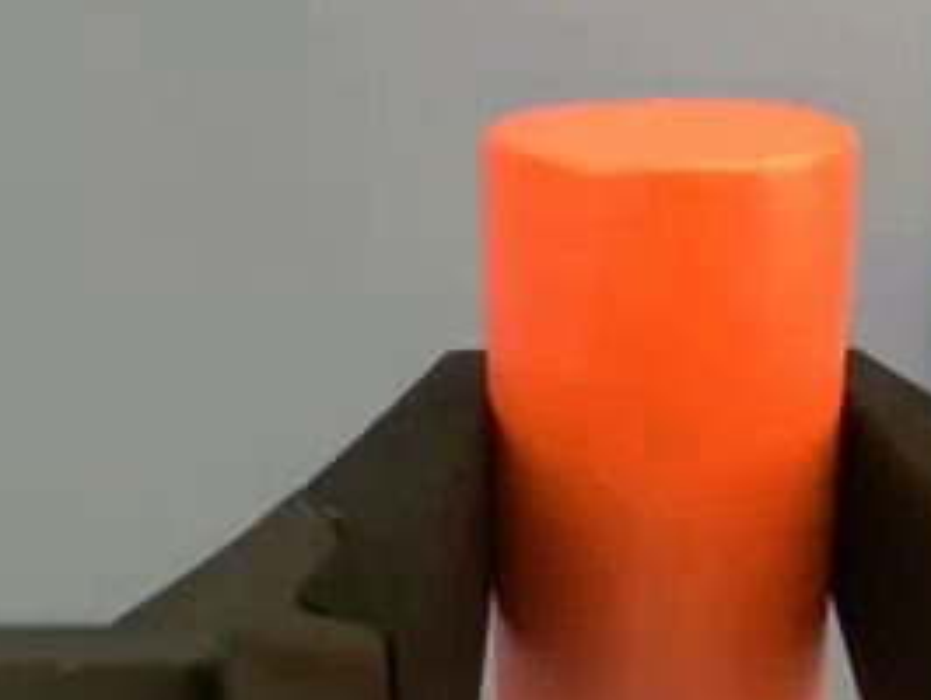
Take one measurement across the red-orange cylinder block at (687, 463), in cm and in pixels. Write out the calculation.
Real size: about 2.4 cm
Opposite edges: (502, 463), (831, 463)
Size in pixels = 831 - 502 = 329 px
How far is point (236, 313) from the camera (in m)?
0.23
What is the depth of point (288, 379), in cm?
22.7
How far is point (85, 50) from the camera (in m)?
0.25
